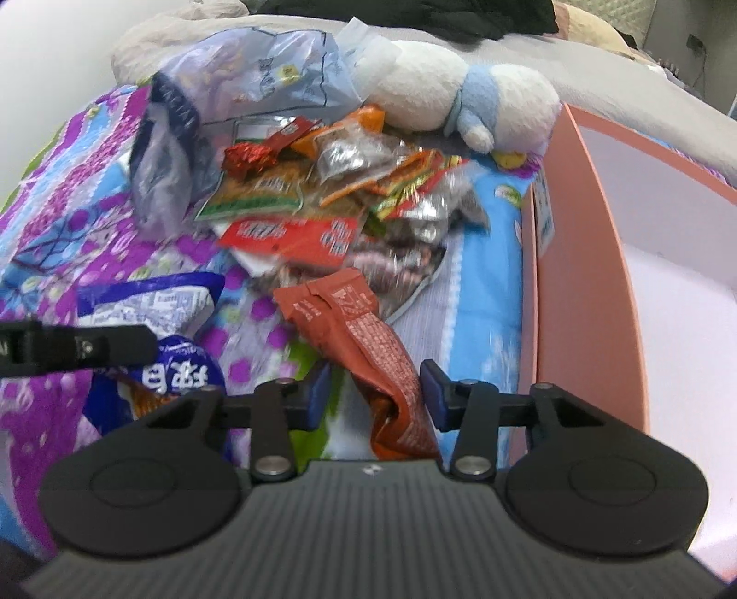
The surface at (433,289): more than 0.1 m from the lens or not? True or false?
true
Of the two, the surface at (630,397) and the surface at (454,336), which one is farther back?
the surface at (454,336)
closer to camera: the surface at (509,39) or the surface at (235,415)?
the surface at (235,415)
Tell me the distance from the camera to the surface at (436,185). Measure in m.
0.252 m
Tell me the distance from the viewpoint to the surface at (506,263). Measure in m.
0.258 m
